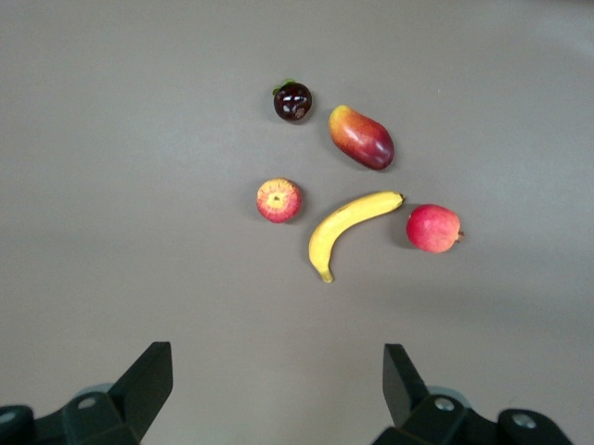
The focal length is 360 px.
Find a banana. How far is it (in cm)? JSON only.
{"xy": [357, 218], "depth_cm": 57.5}
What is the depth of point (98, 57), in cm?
62.6
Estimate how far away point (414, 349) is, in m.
0.625
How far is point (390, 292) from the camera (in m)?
0.620
